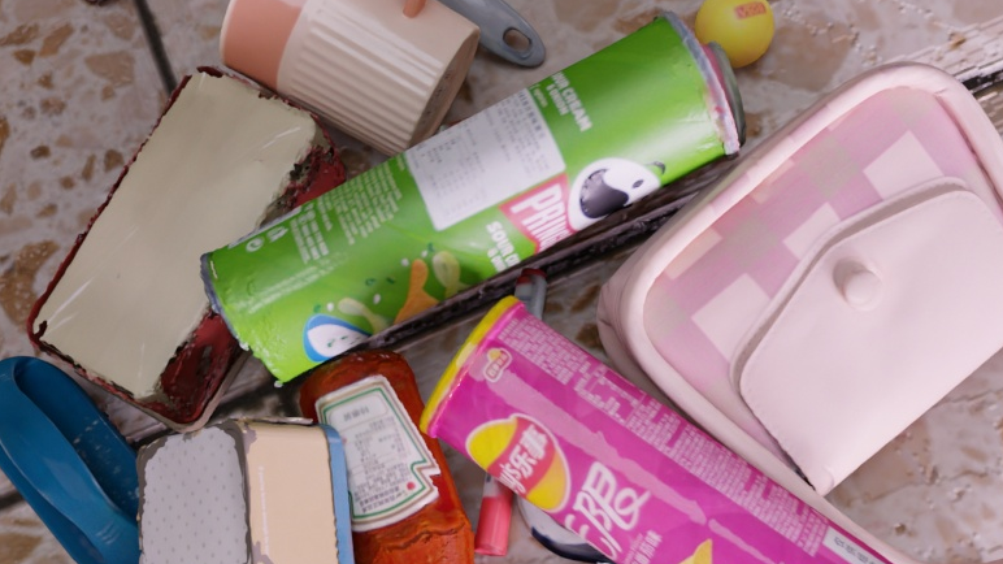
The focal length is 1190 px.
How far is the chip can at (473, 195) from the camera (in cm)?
53.6
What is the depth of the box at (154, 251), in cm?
59.7
